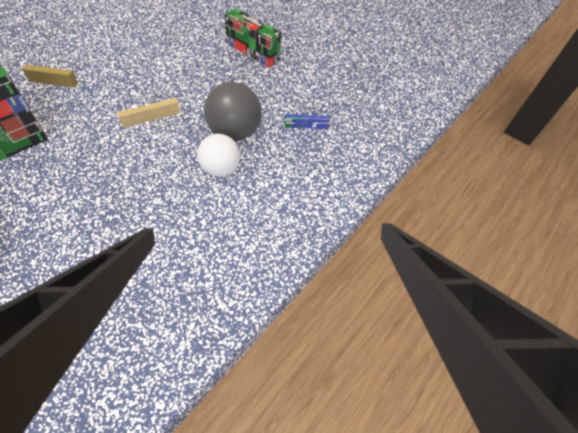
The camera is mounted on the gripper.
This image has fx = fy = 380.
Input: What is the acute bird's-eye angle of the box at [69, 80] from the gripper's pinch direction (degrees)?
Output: 7°
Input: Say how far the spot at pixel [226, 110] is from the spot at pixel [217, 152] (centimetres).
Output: 4.8 centimeters
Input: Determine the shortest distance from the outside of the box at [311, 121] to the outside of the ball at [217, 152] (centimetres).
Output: 7.6 centimeters
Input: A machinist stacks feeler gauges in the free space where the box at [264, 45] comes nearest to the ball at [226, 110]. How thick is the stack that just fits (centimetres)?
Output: 10.2 centimeters
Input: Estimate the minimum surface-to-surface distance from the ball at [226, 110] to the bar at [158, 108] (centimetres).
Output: 4.3 centimeters
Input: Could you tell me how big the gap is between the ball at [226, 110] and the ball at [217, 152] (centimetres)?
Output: 0.5 centimeters
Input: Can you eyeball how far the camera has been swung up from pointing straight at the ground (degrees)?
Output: 35°
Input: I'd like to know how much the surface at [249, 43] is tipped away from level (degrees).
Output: 90°
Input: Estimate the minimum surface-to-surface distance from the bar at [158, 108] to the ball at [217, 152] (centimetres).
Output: 8.1 centimeters
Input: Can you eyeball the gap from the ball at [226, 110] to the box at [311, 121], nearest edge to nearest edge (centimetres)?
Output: 3.1 centimeters
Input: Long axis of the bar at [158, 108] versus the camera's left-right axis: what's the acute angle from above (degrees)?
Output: 27°
